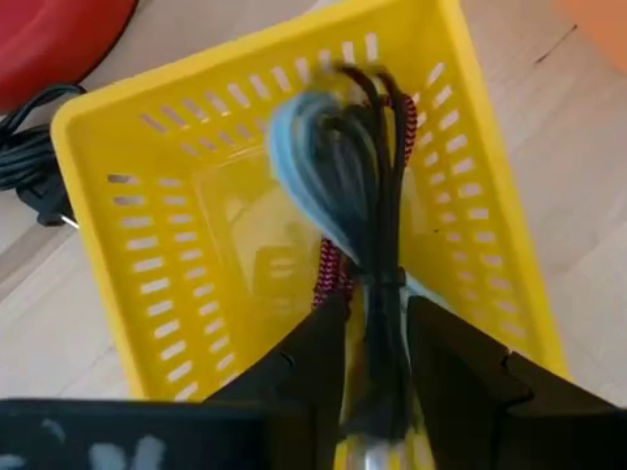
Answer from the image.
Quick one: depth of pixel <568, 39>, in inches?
Roughly 6.0 in from the viewpoint.
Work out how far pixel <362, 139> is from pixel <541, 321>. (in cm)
It's about 6.5 cm.
